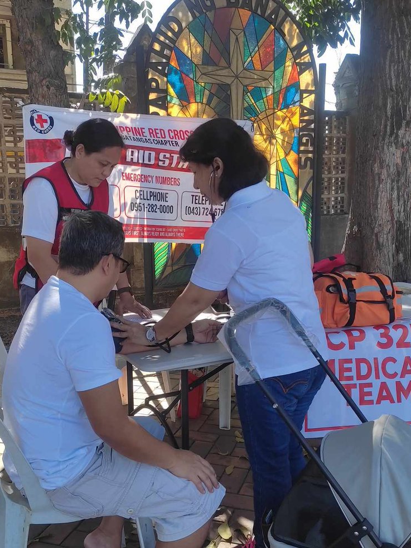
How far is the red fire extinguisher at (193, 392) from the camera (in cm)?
366.8
